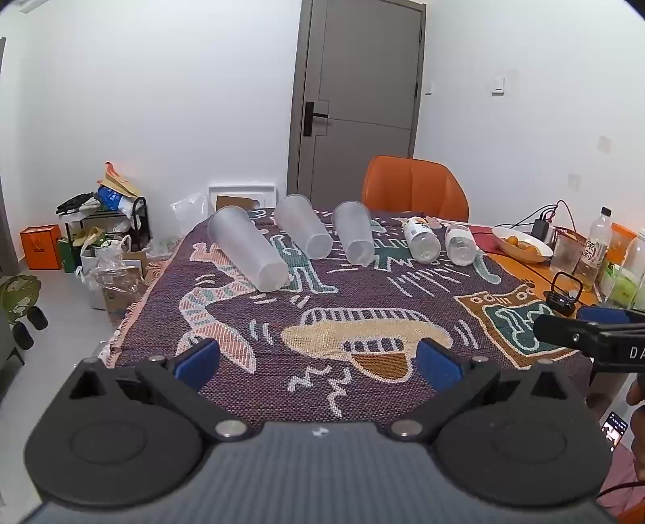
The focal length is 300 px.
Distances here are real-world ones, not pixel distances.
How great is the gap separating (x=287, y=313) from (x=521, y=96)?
4.257ft

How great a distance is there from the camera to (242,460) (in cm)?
4.8

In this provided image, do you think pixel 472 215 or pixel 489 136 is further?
pixel 472 215

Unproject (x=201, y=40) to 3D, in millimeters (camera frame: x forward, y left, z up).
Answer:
(1344, 733, 1416)

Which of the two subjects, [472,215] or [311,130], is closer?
[472,215]

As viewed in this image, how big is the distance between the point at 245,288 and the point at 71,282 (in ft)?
6.42

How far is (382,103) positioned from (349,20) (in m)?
0.63

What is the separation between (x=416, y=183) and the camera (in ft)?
3.60

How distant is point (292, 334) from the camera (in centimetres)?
35.0

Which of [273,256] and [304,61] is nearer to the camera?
[273,256]

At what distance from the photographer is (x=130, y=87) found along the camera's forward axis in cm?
136.9

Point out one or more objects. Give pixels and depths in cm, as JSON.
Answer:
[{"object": "orange chair", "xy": [415, 188], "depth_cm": 109.8}, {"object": "black earbud case", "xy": [560, 300], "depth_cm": 45.1}]

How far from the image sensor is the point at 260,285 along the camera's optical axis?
1.352ft

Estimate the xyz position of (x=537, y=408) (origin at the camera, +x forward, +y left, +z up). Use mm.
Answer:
(55, -55, -35)

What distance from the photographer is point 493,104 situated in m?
1.08

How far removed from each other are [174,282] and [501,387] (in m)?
0.45

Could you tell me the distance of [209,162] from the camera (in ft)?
5.68

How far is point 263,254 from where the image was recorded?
0.42m
